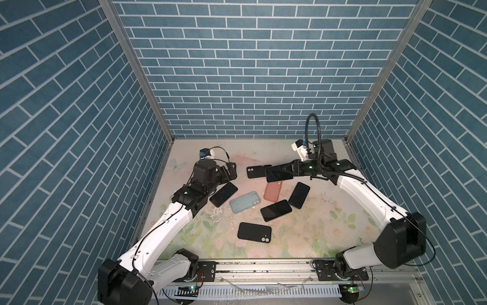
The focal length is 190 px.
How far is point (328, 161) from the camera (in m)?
0.641
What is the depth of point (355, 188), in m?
0.526
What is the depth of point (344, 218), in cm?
89.9
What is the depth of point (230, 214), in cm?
91.0
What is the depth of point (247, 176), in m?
1.049
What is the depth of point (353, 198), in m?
0.547
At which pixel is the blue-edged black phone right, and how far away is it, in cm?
(297, 200), 94.0 cm
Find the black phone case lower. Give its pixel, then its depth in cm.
(247, 231), 85.6 cm
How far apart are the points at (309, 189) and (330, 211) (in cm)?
14.5
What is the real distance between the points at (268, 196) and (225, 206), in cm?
22.4
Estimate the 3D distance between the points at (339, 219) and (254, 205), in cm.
41.3
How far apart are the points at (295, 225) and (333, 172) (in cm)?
40.7
